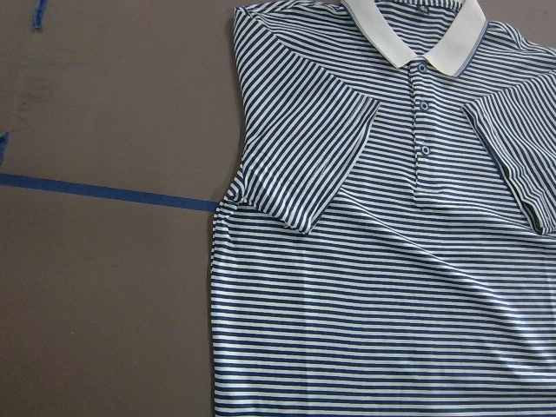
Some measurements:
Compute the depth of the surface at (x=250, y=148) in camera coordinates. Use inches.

Approx. 15.1 in

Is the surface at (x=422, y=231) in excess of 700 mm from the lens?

No

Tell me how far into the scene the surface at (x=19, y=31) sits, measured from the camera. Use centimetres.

Approx. 37.3 cm

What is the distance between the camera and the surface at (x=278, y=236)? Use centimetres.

Approx. 37.5 cm

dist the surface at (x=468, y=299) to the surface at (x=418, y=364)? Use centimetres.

Approx. 8.3 cm

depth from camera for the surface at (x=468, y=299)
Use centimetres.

Approx. 39.6 cm

